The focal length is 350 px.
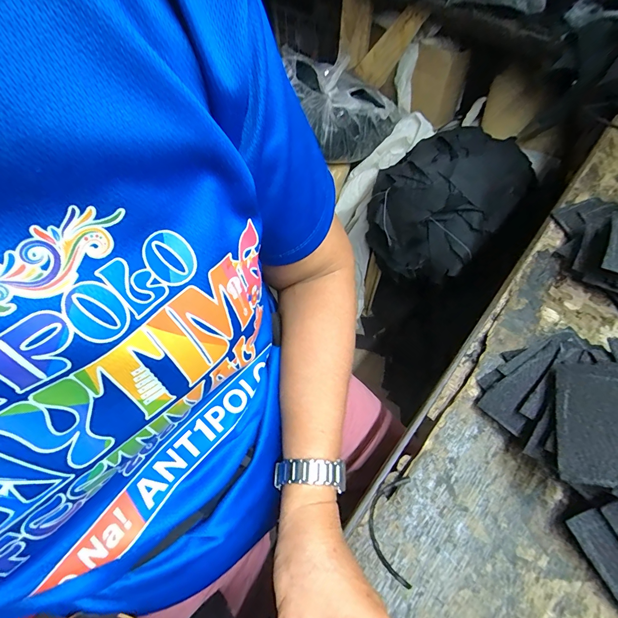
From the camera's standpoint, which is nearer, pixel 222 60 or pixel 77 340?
pixel 77 340

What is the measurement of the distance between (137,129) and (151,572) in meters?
0.28

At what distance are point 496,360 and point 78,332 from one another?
384mm

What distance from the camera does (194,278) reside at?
0.17 m

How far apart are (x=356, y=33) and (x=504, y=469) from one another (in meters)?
1.33

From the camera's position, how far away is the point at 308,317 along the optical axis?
30.3cm

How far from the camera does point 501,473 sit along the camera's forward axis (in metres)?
0.32

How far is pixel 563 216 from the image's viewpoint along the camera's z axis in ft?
1.51

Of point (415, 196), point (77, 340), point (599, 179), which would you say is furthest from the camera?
point (415, 196)

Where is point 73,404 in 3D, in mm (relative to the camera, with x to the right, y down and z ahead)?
(-100, 41, 148)

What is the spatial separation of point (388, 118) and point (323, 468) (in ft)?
3.44

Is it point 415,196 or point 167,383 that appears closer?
point 167,383

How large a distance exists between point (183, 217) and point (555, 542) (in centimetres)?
38.3

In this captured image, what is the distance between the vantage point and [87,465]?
15.9 cm

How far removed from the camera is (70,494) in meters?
0.16

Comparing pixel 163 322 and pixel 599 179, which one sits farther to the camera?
pixel 599 179

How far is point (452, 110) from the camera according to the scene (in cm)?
123.2

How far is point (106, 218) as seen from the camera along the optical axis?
0.14m

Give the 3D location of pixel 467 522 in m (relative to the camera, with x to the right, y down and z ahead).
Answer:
(0.139, 0.187, 0.306)

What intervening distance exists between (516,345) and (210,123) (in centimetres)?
37.8

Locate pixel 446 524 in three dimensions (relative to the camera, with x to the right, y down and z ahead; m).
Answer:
(0.120, 0.188, 0.305)

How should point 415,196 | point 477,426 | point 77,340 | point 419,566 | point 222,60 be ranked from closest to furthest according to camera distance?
point 77,340
point 222,60
point 419,566
point 477,426
point 415,196

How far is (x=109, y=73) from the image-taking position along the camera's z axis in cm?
12.6
